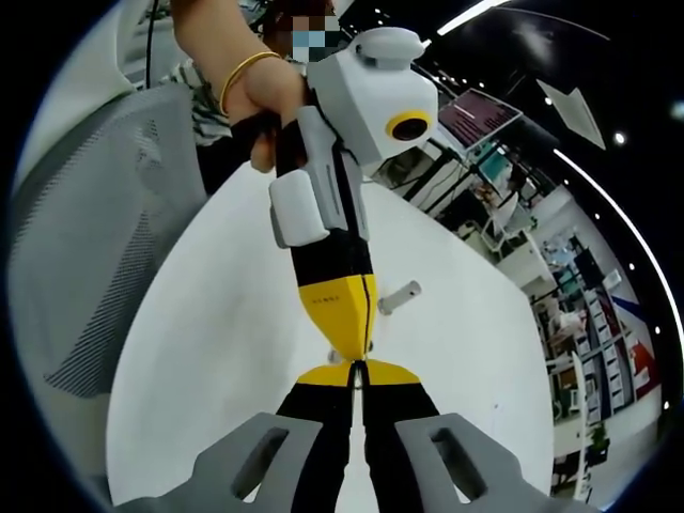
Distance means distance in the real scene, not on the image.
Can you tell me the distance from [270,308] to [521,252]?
3.595m

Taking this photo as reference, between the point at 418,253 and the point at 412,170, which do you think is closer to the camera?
the point at 418,253

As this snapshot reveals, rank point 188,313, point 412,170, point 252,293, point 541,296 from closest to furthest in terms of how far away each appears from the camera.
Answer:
point 188,313 → point 252,293 → point 412,170 → point 541,296

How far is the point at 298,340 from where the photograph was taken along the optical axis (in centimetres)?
22.2

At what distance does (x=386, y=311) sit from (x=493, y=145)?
1.779 m

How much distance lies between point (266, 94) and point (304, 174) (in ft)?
0.224

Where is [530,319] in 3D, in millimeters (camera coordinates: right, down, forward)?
(751, 242, 719)

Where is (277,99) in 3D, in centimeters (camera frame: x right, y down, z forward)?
(-4.1, -8.9, 9.6)

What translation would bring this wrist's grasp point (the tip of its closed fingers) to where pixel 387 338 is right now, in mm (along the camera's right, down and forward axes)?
(42, 39, 160)

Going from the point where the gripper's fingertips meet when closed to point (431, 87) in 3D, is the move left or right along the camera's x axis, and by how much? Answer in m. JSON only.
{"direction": "right", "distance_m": 0.037}

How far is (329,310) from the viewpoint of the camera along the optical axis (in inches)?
3.96

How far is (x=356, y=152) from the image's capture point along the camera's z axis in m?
0.136

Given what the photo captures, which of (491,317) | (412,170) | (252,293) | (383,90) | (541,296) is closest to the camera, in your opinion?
(383,90)

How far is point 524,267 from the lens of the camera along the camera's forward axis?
261.2 centimetres

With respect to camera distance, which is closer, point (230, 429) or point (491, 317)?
point (230, 429)

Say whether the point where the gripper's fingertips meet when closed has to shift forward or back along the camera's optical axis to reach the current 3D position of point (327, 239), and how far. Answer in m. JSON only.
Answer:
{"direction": "back", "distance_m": 0.029}

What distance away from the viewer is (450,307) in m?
0.407

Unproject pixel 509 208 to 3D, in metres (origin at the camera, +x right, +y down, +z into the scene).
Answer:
(1.543, -0.520, 1.810)

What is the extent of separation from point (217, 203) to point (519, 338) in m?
0.836

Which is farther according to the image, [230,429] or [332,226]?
[230,429]

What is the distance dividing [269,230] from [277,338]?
14.0 centimetres

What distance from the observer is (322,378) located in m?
0.085

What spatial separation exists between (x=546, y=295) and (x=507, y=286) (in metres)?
3.297

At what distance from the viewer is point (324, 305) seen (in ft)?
0.329

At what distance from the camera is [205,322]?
0.177 meters

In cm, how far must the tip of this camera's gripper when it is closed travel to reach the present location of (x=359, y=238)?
7.6

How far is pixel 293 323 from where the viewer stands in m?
0.229
